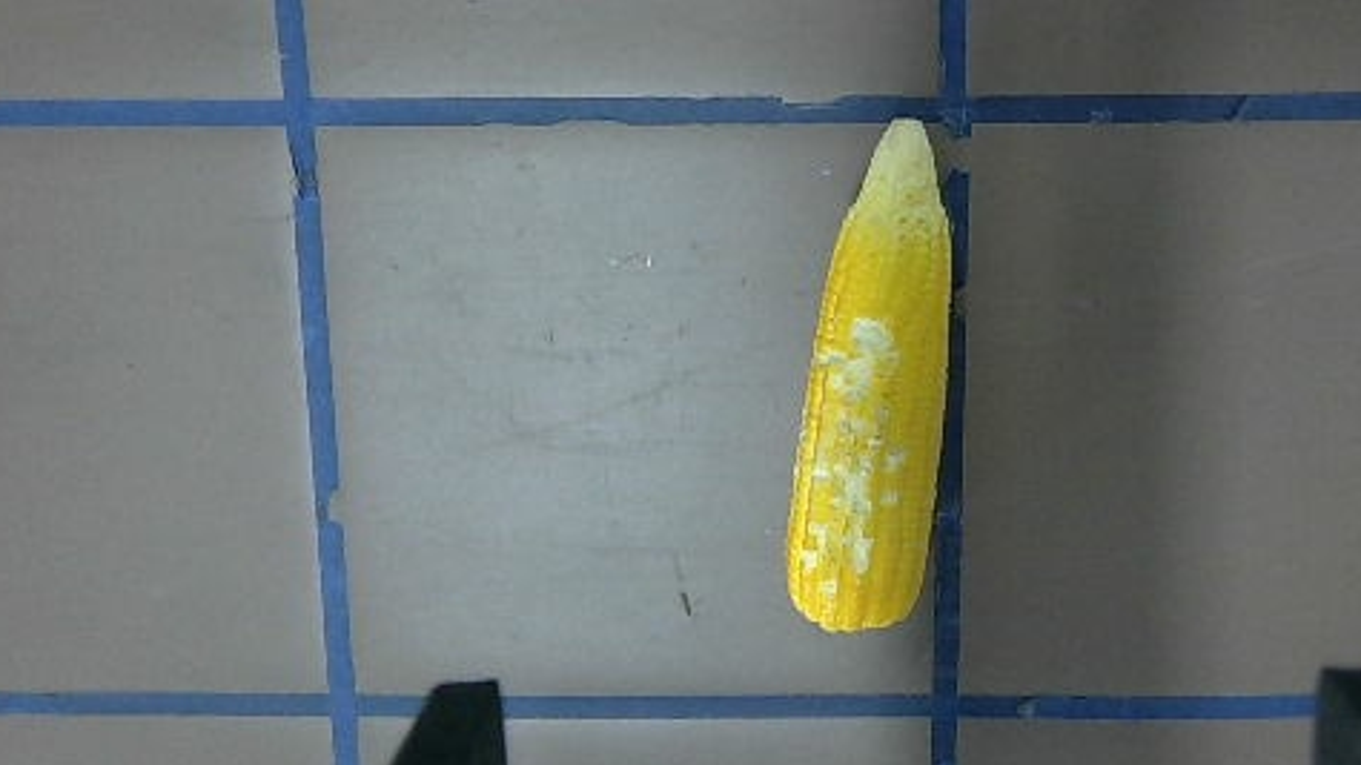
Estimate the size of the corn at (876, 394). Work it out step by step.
True span ≈ 18.0 cm
Edge pixels: (846, 633), (912, 121)
Span in the image = sqrt((912 - 846)^2 + (633 - 121)^2) = 516 px
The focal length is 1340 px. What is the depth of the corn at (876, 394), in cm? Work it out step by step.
Distance from the camera = focal length * true span / span in the image = 1340 * 18.0 / 516 = 46.7 cm
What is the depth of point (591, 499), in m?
0.505
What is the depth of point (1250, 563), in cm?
50.7
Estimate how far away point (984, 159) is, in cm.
47.5
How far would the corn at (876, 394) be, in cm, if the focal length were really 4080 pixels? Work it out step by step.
Distance from the camera = focal length * true span / span in the image = 4080 * 18.0 / 516 = 142.3 cm
